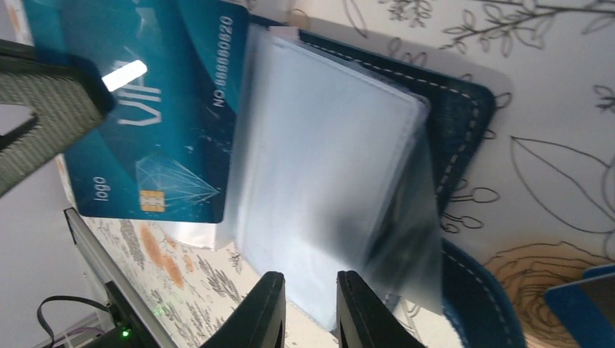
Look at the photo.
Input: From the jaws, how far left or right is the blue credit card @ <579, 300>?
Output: Should be 5.8 centimetres right.
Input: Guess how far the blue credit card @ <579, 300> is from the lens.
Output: About 6.8 centimetres.
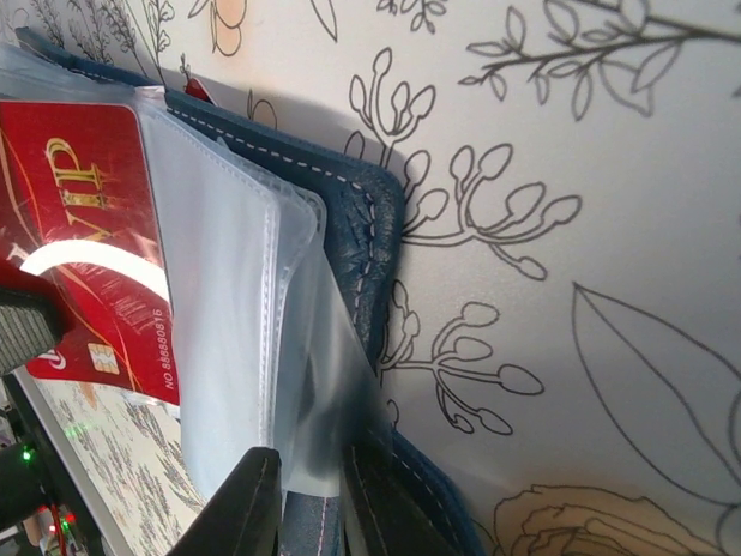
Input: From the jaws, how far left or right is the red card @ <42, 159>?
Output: Should be 6.3 centimetres left.
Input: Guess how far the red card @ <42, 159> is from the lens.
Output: About 11.5 centimetres.
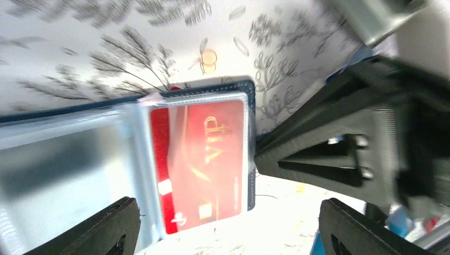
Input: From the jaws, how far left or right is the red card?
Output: Should be 1.9 centimetres left.
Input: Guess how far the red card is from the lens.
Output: About 14.0 centimetres.
